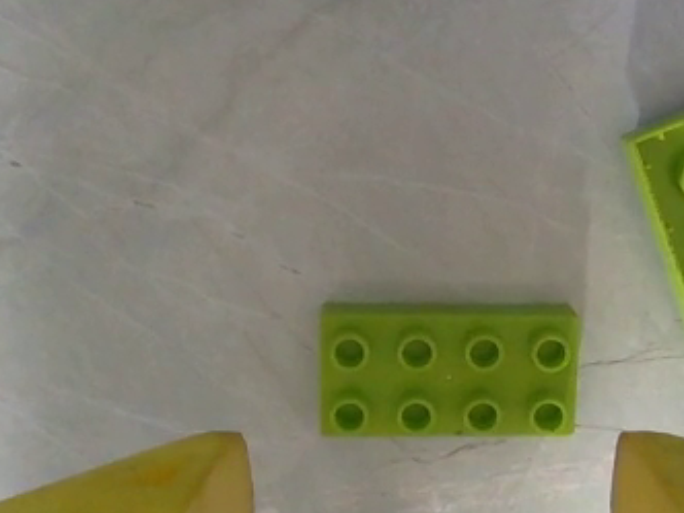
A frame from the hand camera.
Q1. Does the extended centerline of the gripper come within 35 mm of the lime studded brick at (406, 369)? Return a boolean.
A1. False

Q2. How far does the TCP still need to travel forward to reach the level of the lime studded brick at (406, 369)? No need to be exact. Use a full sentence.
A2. The fingertips would come level with the lime studded brick at (406, 369) after a forward move of 0.08 m.

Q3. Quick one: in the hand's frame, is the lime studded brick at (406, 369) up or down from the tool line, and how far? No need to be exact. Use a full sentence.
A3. The up/down offset of the lime studded brick at (406, 369) from the tool axis, in the gripper's frame, is 0.05 m down.

